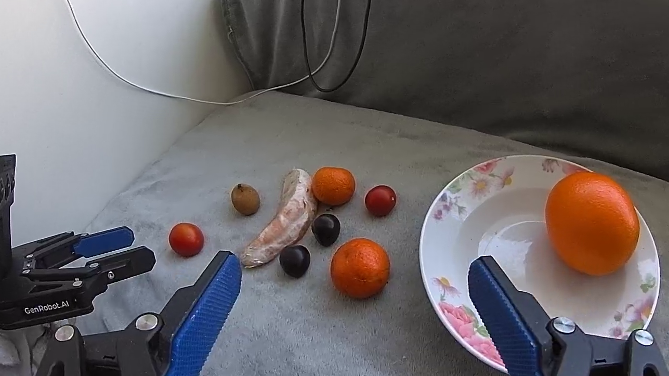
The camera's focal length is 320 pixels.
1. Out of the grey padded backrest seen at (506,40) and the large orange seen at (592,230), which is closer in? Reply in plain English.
Comparing how far the grey padded backrest seen at (506,40) and the large orange seen at (592,230) are from the camera, the nearer is the large orange.
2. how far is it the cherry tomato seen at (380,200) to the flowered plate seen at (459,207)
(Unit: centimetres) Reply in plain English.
The distance of the cherry tomato seen at (380,200) from the flowered plate seen at (459,207) is about 6.4 centimetres.
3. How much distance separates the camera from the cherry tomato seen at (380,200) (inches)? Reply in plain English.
Measured from the camera, the cherry tomato seen at (380,200) is 10.1 inches away.
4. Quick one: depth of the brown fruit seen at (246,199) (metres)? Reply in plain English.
The brown fruit seen at (246,199) has a depth from the camera of 0.284 metres.
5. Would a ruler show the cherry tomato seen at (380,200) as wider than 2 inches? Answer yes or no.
no
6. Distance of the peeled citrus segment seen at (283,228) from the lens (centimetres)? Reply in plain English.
Looking through the camera, the peeled citrus segment seen at (283,228) is about 25.1 centimetres away.
